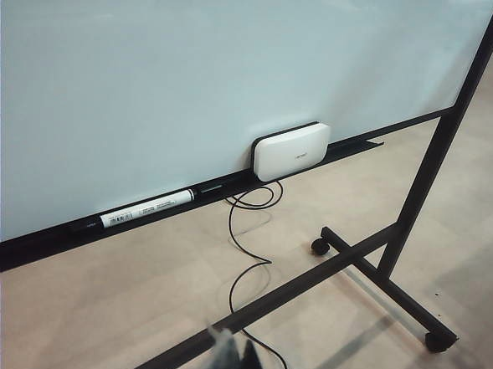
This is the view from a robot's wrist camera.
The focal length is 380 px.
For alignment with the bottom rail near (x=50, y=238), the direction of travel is left.
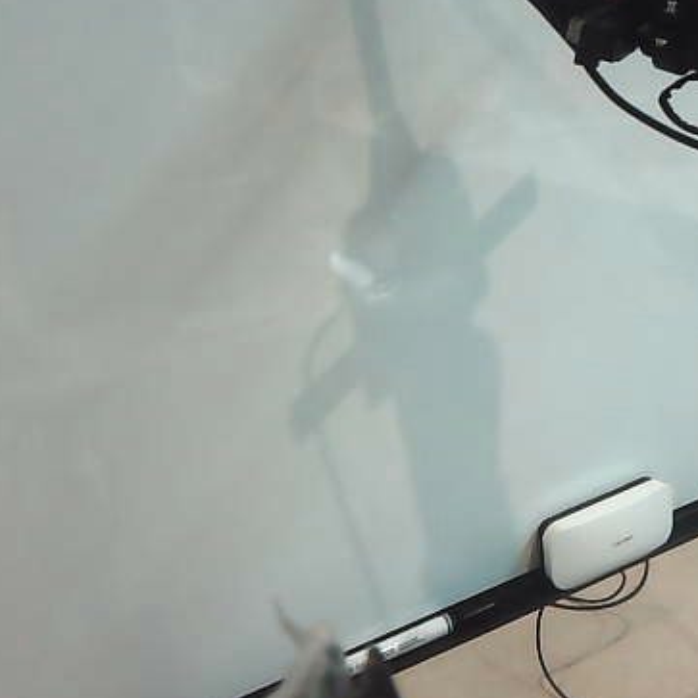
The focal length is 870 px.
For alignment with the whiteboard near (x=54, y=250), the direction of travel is left.
